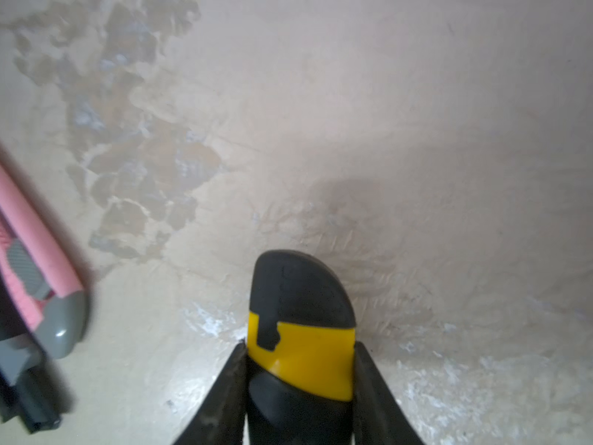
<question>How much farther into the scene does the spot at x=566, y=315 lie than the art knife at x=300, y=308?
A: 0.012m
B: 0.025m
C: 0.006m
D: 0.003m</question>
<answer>B</answer>
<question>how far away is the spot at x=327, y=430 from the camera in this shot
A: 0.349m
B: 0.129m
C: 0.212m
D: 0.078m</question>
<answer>D</answer>
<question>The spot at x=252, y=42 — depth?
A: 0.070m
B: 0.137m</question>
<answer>B</answer>
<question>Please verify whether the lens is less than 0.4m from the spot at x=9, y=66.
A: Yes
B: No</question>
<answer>A</answer>
